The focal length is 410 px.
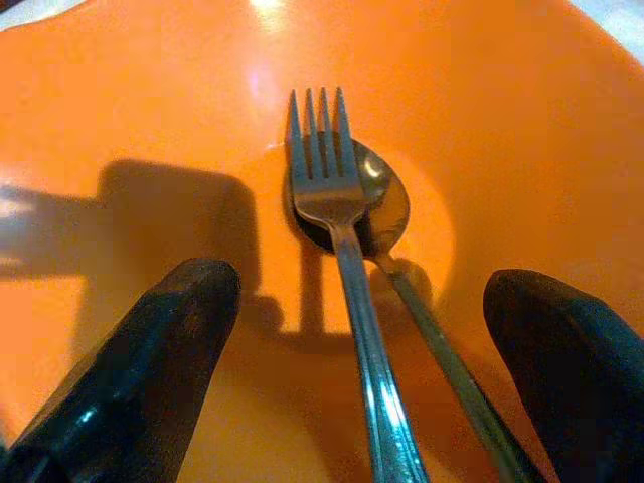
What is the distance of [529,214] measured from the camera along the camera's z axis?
13.6 centimetres

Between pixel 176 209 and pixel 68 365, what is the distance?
64 millimetres

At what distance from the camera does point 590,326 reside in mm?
68

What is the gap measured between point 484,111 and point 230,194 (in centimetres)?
9.7

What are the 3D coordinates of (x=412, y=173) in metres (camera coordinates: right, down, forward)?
(0.033, -0.026, 0.159)

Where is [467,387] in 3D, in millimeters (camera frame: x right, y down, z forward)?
(34, 35, 98)

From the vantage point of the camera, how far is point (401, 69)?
0.153 m

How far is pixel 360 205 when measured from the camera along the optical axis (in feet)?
0.449

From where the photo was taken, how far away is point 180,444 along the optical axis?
73 millimetres

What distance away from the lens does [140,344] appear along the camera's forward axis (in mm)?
63

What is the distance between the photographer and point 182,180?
5.51 inches

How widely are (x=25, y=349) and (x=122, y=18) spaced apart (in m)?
0.096

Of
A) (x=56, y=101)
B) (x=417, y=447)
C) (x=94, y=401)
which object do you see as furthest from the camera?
(x=56, y=101)

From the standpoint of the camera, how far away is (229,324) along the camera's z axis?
9.6cm

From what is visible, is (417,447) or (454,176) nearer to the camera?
(417,447)

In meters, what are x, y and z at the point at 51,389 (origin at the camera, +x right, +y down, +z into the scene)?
(-0.054, 0.029, 0.080)

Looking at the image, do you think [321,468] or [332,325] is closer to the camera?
[321,468]

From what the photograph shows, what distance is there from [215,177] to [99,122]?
4.2cm

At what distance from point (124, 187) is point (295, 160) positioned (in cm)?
5.9

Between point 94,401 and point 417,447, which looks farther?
point 417,447

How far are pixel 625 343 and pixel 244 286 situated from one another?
4.23 inches

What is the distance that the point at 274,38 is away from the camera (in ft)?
0.478

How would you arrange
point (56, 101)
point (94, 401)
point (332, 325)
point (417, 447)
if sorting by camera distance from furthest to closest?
point (332, 325)
point (56, 101)
point (417, 447)
point (94, 401)
